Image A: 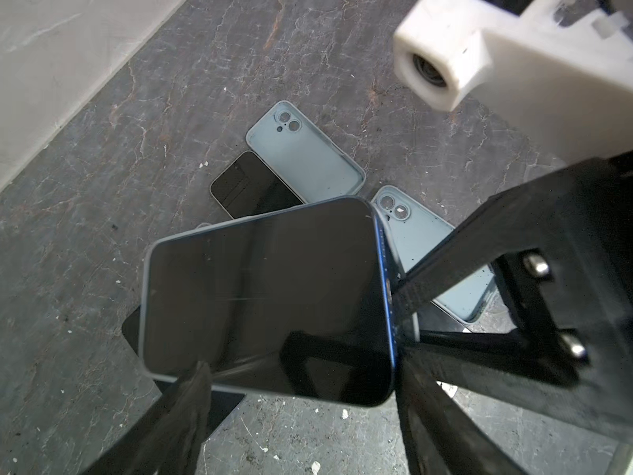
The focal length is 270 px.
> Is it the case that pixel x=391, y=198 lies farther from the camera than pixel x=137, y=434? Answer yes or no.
Yes
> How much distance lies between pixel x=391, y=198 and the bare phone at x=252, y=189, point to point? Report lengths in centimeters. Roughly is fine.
~16 cm
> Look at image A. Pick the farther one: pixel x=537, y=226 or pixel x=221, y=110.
Pixel x=221, y=110
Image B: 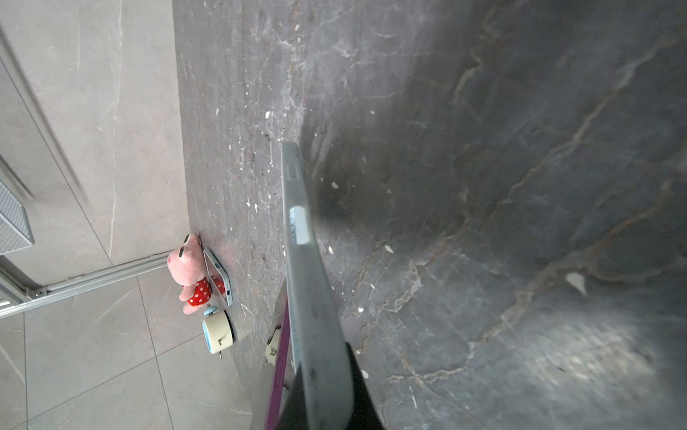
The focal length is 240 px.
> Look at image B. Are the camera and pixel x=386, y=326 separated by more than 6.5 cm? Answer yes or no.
Yes
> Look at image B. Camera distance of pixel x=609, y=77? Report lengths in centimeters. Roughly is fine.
~7 cm
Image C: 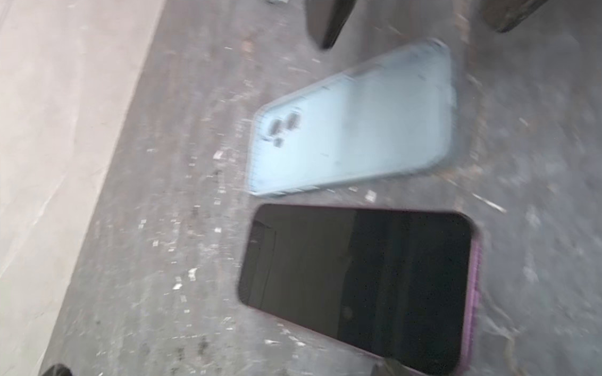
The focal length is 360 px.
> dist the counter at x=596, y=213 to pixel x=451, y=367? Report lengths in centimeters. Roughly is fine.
~8 cm
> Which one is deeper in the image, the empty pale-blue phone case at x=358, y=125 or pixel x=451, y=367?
The empty pale-blue phone case at x=358, y=125
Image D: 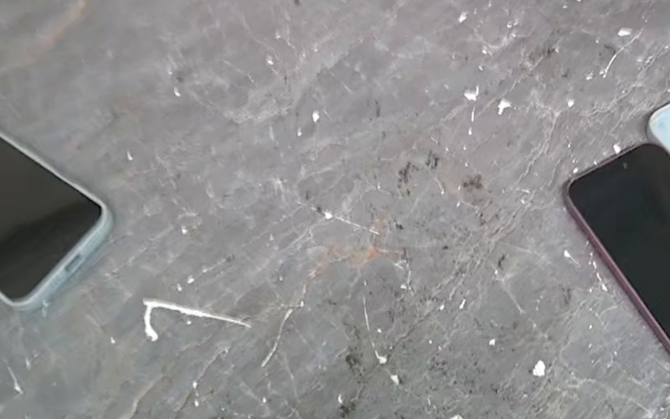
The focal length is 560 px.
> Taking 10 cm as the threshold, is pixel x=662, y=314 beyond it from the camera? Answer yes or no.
Yes
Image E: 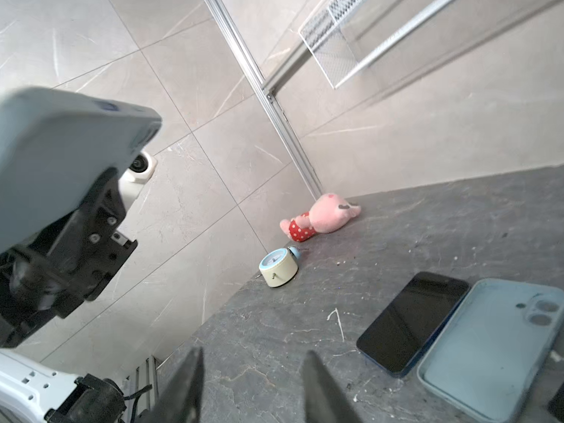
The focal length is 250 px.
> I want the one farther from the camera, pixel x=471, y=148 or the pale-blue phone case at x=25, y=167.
Pixel x=471, y=148
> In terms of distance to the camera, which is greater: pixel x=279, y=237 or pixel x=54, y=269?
Pixel x=279, y=237
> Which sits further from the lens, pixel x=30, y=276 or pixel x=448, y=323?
Pixel x=448, y=323
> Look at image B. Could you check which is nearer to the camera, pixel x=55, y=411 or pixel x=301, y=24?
Pixel x=301, y=24
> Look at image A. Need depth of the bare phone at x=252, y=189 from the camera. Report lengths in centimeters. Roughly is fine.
~31 cm
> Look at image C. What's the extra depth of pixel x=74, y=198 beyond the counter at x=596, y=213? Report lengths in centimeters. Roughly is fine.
~39 cm
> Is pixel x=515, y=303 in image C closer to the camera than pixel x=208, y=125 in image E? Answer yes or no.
Yes
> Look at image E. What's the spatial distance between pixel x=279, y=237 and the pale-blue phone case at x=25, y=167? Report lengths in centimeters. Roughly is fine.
~82 cm
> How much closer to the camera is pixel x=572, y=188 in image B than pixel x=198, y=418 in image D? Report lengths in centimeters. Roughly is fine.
24 cm
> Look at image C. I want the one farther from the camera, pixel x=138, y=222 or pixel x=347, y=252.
Pixel x=138, y=222
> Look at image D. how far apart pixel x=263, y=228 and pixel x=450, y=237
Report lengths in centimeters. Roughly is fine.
~12 cm
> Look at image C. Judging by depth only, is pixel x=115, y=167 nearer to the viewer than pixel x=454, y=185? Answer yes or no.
No
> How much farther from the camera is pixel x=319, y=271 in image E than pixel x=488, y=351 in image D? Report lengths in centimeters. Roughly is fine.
26 cm
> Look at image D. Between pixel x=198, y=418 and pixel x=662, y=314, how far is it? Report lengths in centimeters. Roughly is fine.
~25 cm
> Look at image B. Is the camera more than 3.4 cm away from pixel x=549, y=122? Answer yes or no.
Yes
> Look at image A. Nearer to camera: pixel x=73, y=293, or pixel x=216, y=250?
Pixel x=216, y=250
